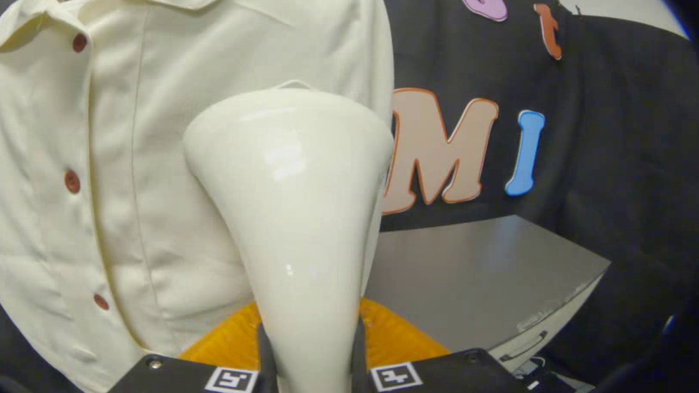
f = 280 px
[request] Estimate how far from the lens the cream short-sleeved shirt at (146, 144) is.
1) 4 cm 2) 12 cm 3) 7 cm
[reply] 2) 12 cm
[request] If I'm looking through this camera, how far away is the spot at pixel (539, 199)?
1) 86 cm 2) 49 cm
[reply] 1) 86 cm
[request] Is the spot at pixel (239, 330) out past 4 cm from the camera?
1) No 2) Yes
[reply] 2) Yes
